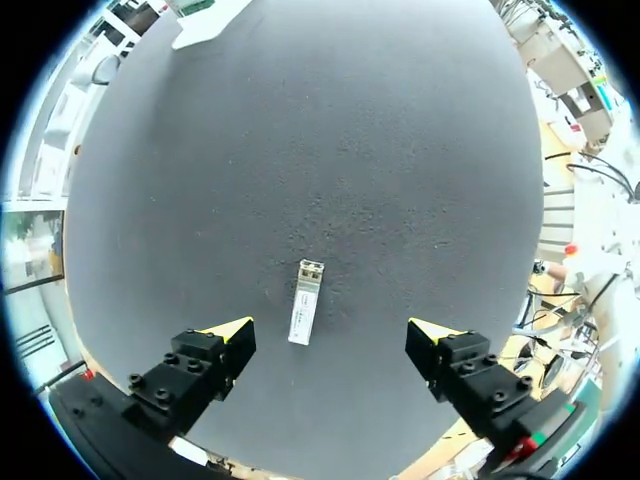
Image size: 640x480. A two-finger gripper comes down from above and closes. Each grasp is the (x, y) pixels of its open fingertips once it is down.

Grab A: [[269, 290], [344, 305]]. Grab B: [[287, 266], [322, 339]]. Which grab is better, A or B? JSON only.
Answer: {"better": "A", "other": "slips"}

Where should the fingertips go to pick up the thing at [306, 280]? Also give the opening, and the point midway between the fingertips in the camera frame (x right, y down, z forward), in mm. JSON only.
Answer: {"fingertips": [[278, 298], [332, 310]], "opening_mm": 36, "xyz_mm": [-16, 39, 132]}

